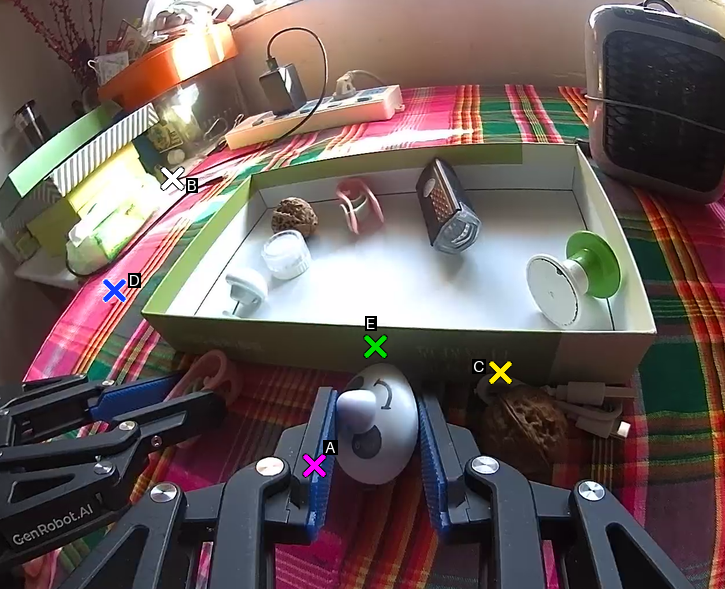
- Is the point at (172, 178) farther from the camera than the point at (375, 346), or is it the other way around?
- The point at (172, 178).
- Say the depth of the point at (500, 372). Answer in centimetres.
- About 12 cm.
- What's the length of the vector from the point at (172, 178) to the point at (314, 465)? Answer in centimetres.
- About 55 cm.
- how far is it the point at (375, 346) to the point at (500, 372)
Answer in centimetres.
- About 5 cm.
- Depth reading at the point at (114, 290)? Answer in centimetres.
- About 29 cm.
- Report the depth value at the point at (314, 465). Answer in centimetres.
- About 8 cm.
